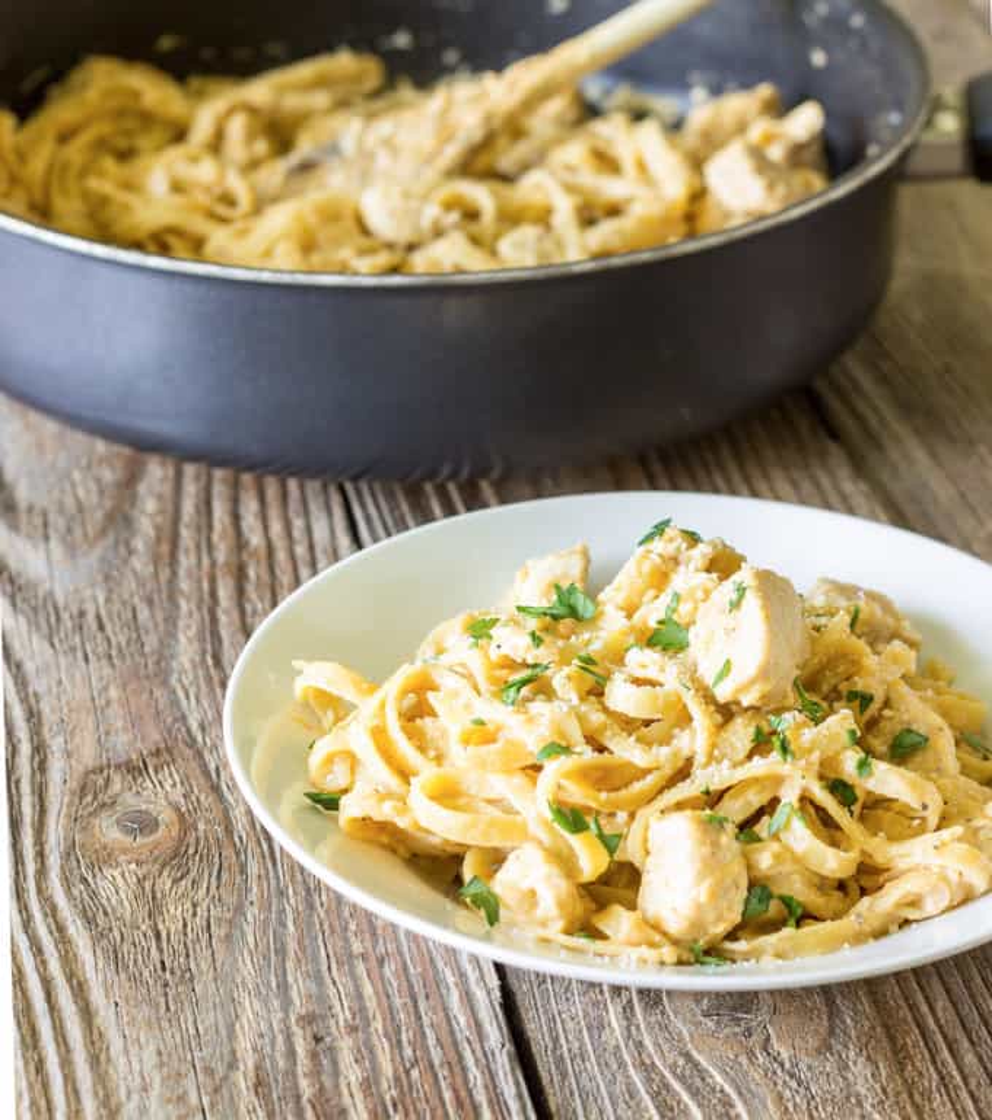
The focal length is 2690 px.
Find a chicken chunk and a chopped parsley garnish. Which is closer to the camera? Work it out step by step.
Chicken chunk: at (693, 878), depth ≈ 69.7 cm
Chopped parsley garnish: at (563, 605), depth ≈ 78.4 cm
Depths: 69.7 < 78.4
Closer to the camera: chicken chunk
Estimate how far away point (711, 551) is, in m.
0.780
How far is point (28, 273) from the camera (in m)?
0.907
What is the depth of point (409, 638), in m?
0.834
